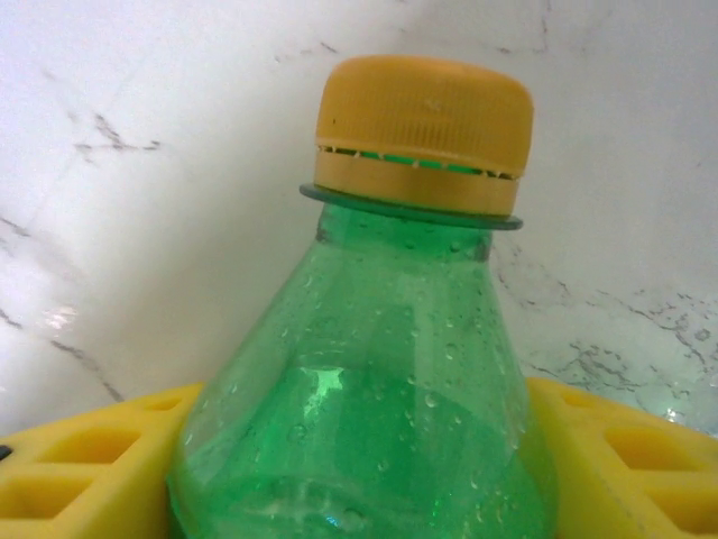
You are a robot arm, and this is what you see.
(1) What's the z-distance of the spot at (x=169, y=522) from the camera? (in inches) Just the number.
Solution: 2.5
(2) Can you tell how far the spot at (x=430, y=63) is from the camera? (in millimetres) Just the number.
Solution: 68
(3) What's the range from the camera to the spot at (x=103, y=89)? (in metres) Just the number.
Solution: 0.081
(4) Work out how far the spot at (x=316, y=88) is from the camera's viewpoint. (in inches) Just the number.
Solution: 3.5
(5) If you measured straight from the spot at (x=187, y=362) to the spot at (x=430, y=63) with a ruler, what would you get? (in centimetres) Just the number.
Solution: 7.9
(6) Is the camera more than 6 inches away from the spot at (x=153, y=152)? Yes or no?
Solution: No
